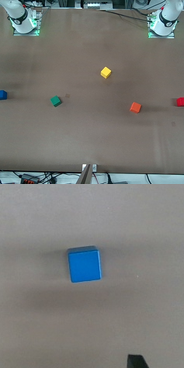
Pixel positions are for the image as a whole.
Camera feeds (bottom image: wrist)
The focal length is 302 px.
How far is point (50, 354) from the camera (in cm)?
56.4
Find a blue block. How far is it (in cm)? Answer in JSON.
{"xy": [84, 264], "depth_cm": 48.3}
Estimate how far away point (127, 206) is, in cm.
51.6
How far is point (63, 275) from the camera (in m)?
0.538
